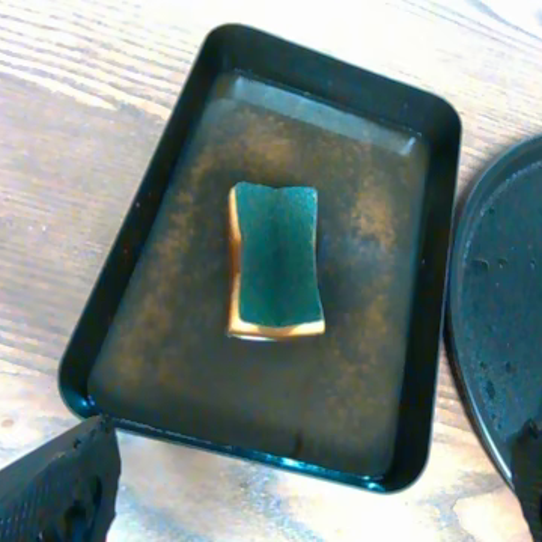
Where's the sponge relative to the claw, left or right? Tell me briefly.
Answer:
Looks like left.
How far would my fingertips travel in a straight line to get to the rectangular black tray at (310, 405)? Roughly is fine. Tell me briefly.
Answer:
19 cm away.
Tell me how much farther the gripper must advance to line up with the sponge. Roughly is fine. Tell me briefly.
Answer:
17 cm.
